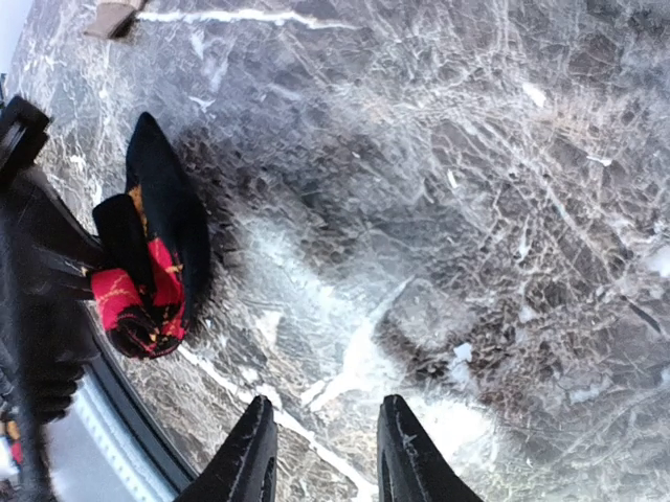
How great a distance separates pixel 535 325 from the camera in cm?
10.1

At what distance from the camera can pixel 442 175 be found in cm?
11.2

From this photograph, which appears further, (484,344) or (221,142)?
(221,142)

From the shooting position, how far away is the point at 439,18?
105mm

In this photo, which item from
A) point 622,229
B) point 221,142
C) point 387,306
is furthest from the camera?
point 221,142

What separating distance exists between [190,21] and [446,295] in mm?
185

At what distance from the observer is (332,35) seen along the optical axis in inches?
4.86

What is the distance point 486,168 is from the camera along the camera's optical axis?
0.10m

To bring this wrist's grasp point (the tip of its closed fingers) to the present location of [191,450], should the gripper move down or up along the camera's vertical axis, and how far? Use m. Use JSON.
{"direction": "down", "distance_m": 0.070}

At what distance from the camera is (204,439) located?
0.586 feet

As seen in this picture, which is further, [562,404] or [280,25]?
[280,25]

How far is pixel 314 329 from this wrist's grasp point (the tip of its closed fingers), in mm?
50

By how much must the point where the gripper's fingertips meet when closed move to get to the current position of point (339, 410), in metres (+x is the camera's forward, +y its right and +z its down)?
(0.043, 0.005, 0.013)

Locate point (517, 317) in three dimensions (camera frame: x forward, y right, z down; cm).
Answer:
(10.4, 6.2, 2.2)

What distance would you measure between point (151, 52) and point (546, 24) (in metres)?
0.20

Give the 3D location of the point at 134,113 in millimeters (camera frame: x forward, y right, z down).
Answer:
(182, -114, -82)

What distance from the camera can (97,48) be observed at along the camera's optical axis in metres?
0.20

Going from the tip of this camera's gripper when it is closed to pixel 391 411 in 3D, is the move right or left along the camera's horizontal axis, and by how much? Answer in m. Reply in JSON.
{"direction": "right", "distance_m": 0.017}

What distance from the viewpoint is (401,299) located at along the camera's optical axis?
0.12 m

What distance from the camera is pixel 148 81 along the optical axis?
176mm

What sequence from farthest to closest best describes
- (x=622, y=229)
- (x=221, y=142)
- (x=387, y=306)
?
(x=221, y=142), (x=387, y=306), (x=622, y=229)

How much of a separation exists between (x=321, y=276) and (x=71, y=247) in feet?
0.35

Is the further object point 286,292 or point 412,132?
point 286,292

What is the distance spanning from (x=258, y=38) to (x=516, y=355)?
0.536 ft

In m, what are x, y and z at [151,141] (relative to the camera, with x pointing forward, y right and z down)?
(0.144, -0.079, -0.049)

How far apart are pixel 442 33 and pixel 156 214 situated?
0.13m
